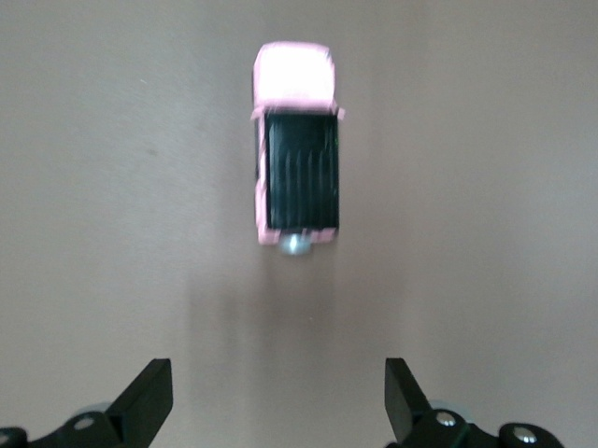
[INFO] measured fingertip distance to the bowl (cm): not found
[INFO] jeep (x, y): (296, 149)
